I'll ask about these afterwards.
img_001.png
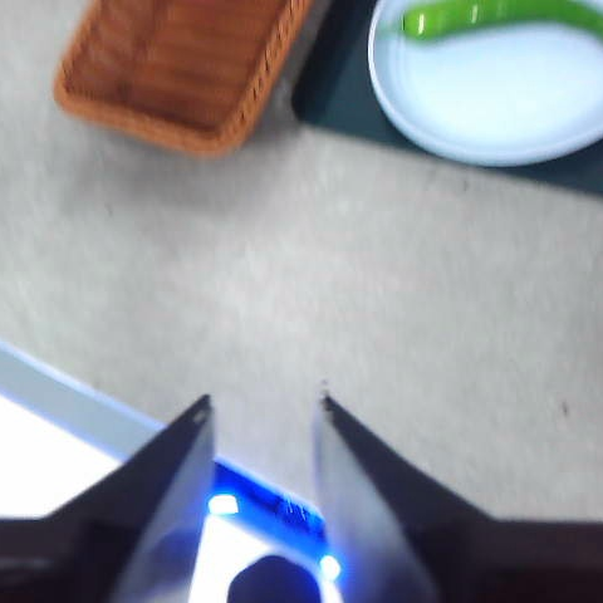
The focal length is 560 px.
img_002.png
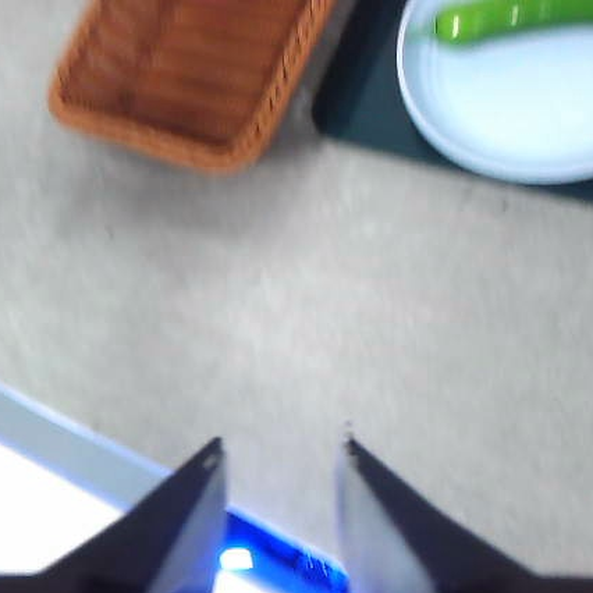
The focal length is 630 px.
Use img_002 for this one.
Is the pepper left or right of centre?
right

